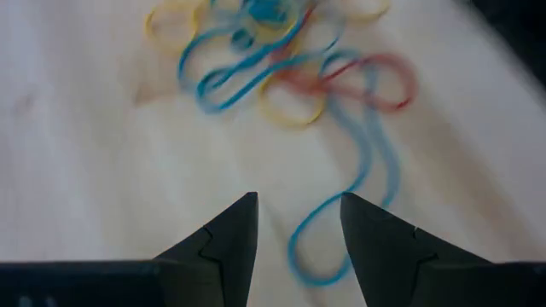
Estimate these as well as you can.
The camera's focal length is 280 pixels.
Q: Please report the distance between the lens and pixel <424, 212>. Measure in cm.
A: ~14.6 cm.
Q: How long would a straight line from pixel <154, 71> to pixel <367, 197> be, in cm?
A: ~14.3 cm.
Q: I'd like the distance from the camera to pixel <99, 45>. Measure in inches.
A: ~6.7 in.
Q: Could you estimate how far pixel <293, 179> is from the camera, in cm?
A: ~14.9 cm.
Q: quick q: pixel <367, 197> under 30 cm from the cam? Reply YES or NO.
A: YES.
